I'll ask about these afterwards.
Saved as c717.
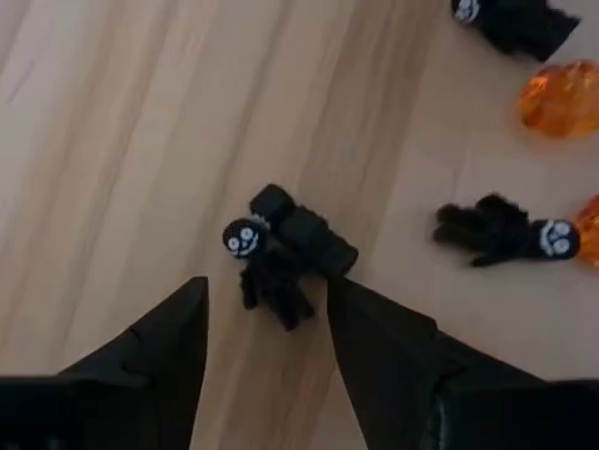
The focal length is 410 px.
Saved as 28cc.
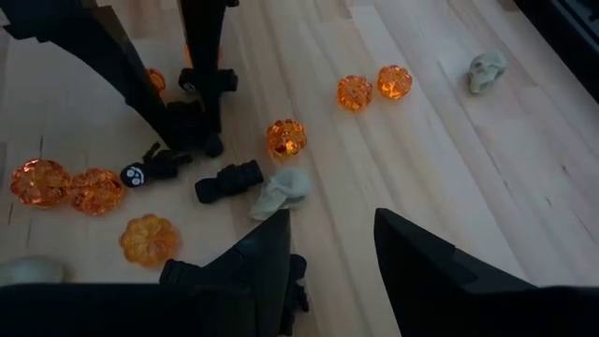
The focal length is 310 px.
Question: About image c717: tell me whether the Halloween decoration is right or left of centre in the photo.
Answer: right

